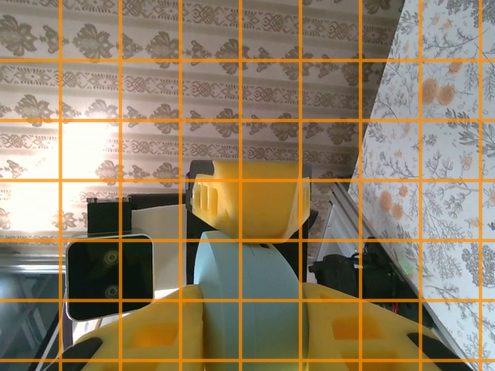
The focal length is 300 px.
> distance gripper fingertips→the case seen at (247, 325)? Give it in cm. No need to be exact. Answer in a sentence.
The gap is 2 centimeters.
